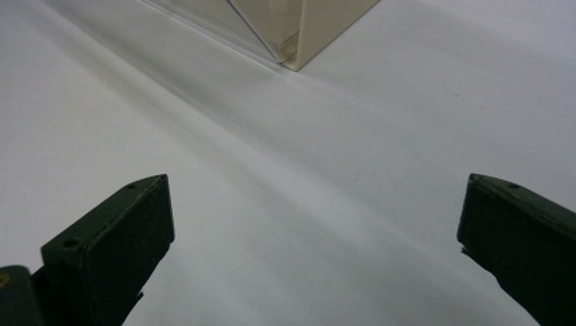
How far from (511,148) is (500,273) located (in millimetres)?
99

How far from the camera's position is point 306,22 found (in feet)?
0.561

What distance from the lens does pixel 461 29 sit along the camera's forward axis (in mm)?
204

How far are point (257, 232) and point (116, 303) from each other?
0.241 feet

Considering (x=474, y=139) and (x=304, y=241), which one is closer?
(x=304, y=241)

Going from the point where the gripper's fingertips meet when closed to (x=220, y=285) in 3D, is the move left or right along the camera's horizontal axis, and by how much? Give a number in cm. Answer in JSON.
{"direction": "left", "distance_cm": 3.6}

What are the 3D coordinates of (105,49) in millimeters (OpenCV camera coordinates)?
(-137, -85, 221)

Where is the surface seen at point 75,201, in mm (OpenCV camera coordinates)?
(-108, 20, 149)

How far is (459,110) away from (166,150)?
0.541ft

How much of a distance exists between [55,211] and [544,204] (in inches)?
7.63

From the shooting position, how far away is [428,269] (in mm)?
119

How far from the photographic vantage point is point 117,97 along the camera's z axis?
7.49 inches

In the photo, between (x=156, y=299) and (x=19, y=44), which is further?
(x=19, y=44)

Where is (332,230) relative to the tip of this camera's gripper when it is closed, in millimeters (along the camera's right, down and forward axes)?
(11, 23, 19)

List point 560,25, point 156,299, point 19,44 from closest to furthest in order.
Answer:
point 156,299 < point 560,25 < point 19,44

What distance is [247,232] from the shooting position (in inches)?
5.26

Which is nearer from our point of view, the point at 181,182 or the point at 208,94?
the point at 181,182

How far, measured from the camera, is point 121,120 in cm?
17.9

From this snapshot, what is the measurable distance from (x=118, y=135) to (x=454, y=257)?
18.4 centimetres

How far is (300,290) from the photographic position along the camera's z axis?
0.119 m

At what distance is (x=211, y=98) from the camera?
0.183m

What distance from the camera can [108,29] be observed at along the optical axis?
23.6 centimetres

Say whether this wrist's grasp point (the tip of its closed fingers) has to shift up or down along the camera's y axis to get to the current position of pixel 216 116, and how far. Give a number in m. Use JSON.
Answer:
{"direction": "up", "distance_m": 0.034}

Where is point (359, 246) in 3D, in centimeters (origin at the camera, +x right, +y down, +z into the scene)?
(3.1, 3.6, 12.7)

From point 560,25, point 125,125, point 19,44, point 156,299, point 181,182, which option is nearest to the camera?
point 156,299

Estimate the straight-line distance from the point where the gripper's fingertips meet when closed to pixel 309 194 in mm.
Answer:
31

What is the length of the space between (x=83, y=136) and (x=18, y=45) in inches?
5.24
